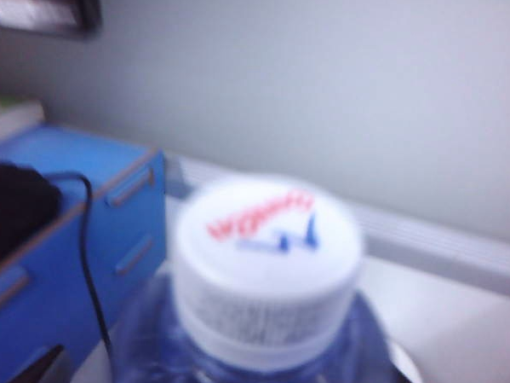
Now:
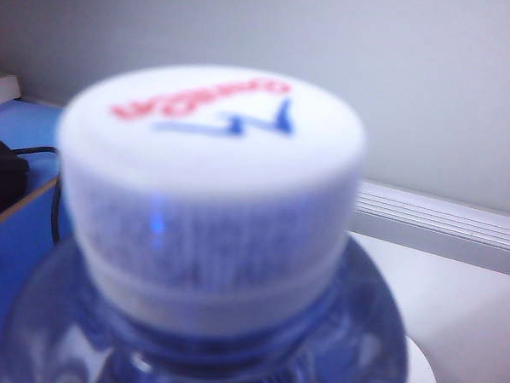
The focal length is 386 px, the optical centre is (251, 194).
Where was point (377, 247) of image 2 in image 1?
[371, 266]
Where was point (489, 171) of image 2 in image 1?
[472, 197]
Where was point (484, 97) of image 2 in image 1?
[467, 133]
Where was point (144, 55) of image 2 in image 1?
[159, 86]
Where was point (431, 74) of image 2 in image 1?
[419, 111]
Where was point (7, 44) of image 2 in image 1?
[31, 72]
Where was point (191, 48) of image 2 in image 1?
[203, 81]
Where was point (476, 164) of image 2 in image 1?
[460, 191]
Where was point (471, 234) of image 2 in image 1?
[456, 254]
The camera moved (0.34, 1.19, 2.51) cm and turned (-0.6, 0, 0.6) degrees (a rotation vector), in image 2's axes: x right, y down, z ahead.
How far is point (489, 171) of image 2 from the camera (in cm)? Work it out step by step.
Same point in image 1: (472, 197)
Lens distortion: small
Corrected for the turn = (472, 197) rotated by (0.6, 0, -0.6) degrees = (472, 191)
Shift in y = 191 - 171 = 20 px
Pixels from centre = 191 - 194 = -3 px
Depth = (focal length * move down - pixels from centre * move ahead) / shift = (386 * 1.19 - (-3) * 2.51) / 20 = (459.34 - (-7.53)) / 20 = 466.87 / 20 = 23.3 cm
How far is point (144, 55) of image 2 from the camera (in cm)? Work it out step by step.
Same point in image 1: (159, 86)
Lens distortion: small
Corrected for the turn = (159, 86) rotated by (0.6, 0, -0.6) degrees = (158, 83)
Shift in y = 83 - 55 = 28 px
Pixels from centre = 83 - 194 = -111 px
Depth = (focal length * move down - pixels from centre * move ahead) / shift = (386 * 1.19 - (-111) * 2.51) / 28 = (459.34 - (-278.61)) / 28 = 737.95 / 28 = 26.4 cm
